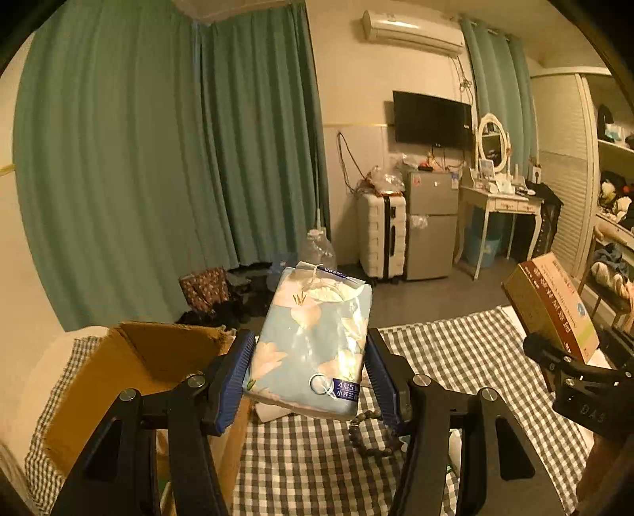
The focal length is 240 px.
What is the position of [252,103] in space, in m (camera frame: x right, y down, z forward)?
(-0.430, -1.330, 1.559)

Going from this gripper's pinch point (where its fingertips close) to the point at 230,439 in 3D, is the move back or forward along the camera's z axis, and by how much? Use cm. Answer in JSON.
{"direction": "forward", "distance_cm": 8.8}

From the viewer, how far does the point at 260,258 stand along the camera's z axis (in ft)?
7.05

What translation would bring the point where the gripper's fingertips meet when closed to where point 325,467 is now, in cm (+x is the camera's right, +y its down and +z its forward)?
(2.4, 21.5, 11.0)

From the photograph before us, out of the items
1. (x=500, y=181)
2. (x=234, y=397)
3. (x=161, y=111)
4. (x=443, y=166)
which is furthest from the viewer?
(x=443, y=166)

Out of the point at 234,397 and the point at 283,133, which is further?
the point at 283,133

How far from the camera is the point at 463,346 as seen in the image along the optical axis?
0.37 metres

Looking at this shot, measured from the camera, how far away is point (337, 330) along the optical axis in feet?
0.35

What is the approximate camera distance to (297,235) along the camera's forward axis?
6.613ft

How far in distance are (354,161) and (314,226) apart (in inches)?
24.62

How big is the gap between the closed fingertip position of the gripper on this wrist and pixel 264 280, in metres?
1.71

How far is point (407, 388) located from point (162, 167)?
153.5 centimetres

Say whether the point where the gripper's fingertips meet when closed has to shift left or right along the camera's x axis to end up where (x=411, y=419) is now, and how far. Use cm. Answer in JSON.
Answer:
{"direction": "right", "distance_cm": 3.2}

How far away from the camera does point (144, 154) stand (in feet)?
3.17

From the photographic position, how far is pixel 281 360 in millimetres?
97

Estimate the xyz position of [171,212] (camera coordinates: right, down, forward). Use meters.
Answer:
(-0.822, -0.366, 1.295)

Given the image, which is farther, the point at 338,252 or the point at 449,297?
the point at 338,252

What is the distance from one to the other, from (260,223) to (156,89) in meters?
1.35

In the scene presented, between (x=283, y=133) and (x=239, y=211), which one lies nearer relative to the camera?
(x=283, y=133)

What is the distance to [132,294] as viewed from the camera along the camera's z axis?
88.0 cm

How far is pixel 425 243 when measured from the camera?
154.9 centimetres

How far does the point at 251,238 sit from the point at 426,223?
1404 millimetres

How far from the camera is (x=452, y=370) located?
1.118 feet

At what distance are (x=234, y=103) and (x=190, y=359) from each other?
1.96 meters

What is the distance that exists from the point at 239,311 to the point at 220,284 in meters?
0.32

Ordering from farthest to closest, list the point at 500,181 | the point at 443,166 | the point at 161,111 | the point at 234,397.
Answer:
the point at 443,166 > the point at 500,181 > the point at 161,111 > the point at 234,397

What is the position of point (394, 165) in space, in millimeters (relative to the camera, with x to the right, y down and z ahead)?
(679, -831, 1687)
